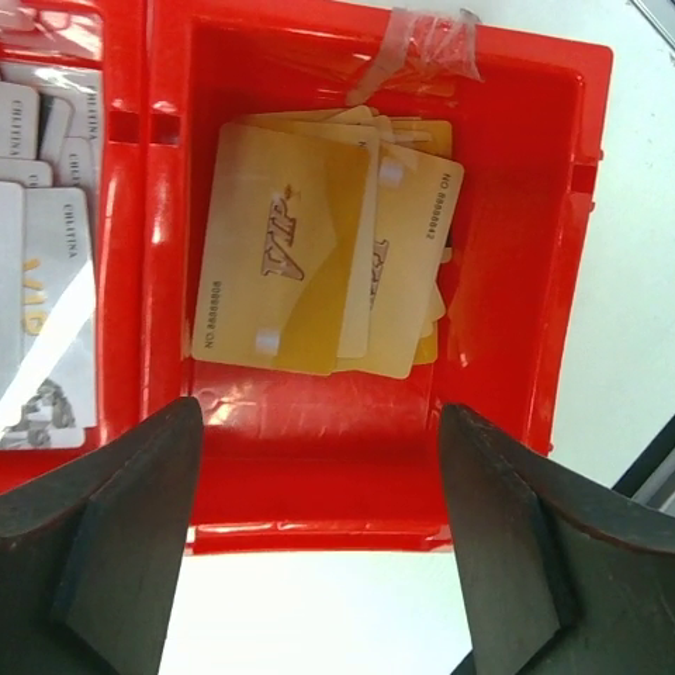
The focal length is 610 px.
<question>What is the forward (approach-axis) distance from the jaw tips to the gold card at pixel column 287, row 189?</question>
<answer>9.9cm more.</answer>
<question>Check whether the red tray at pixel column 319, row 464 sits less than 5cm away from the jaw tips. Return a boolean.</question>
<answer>false</answer>
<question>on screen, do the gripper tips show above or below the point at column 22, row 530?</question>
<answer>In the image, the gripper tips are above the point at column 22, row 530.</answer>
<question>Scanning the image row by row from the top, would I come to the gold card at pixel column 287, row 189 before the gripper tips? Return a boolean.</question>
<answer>True.</answer>
